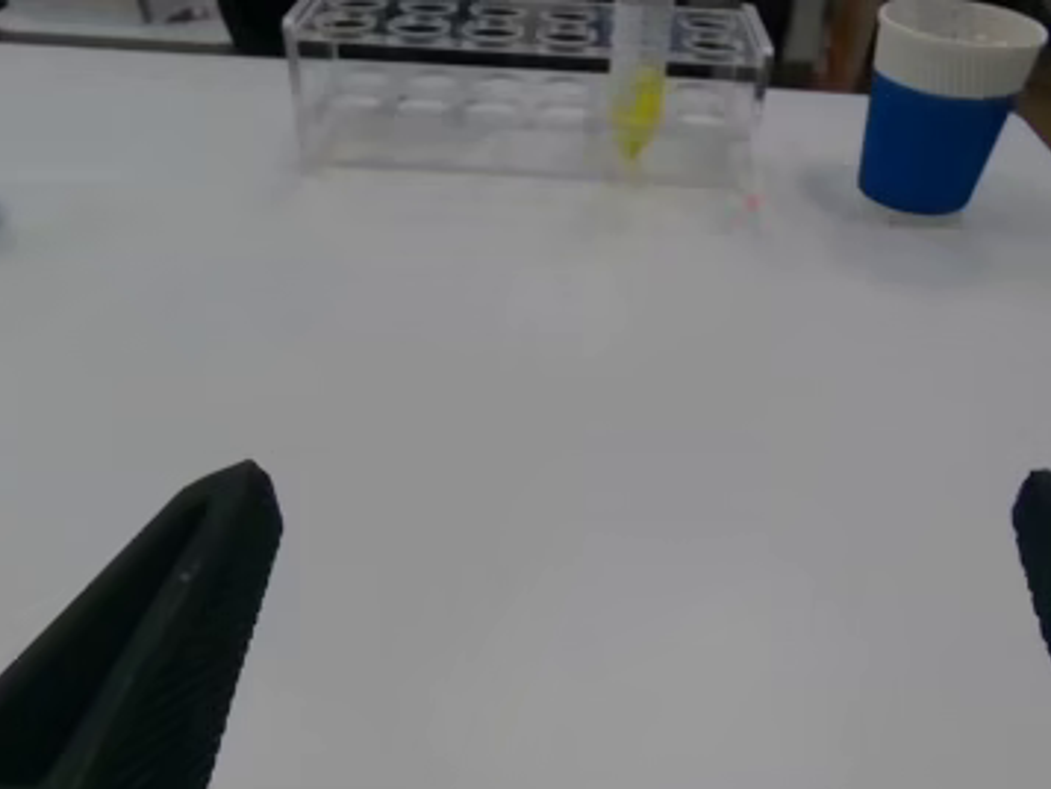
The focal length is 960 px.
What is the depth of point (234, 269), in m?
0.427
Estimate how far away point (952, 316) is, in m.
0.427
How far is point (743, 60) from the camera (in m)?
0.485
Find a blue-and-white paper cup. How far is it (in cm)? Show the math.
Position in the image: (958, 45)
Opposite edges: (873, 96), (1004, 118)
Span in the image = √((1004 − 873)² + (118 − 96)²) = 133 px
Physical span ≈ 6.2 cm
Depth = focal length × physical span / span in the image = 960 × 6.2 / 133 = 44.8 cm
